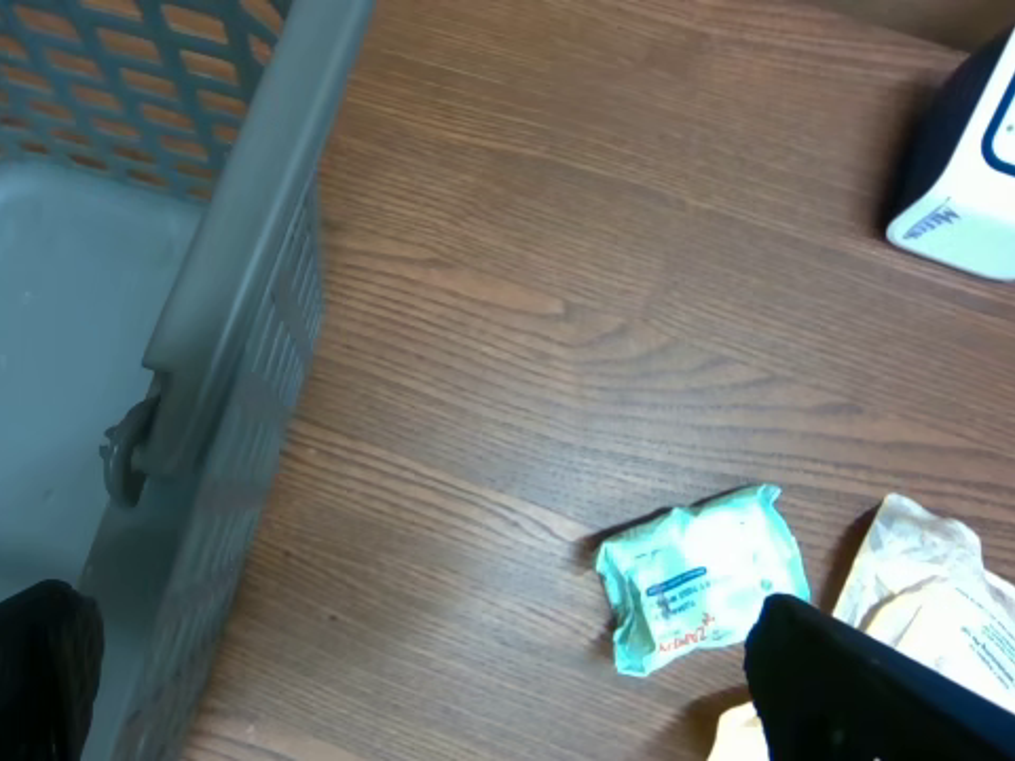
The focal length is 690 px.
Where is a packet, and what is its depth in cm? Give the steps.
Pixel: (694, 567)
Endpoints: (612, 607), (795, 548)
Apparent size = √((795 - 612)² + (607 - 548)²) = 192 px
Physical size ≈ 10.5 cm
Distance from the camera = focal length · physical size / apparent size = 690 · 10.5 / 192 = 37.7 cm
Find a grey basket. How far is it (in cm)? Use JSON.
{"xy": [26, 208], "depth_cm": 40.3}
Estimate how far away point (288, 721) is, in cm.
37.6
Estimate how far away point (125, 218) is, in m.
0.403
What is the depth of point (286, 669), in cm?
38.1
